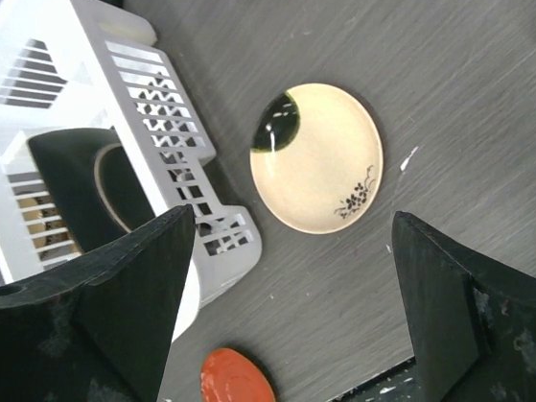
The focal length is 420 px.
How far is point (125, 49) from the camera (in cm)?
45.6
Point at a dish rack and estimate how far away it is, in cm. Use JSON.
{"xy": [66, 71], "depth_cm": 48.3}
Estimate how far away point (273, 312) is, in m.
0.48
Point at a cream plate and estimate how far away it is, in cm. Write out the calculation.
Pixel: (317, 153)
Endpoints: (294, 227), (340, 89)
Apparent size = √((340 - 294)² + (227 - 89)²) = 145 px
Actual size ≈ 15.1 cm
Depth = focal length · actual size / apparent size = 420 · 15.1 / 145 = 43.7 cm
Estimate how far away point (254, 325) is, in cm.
50.2
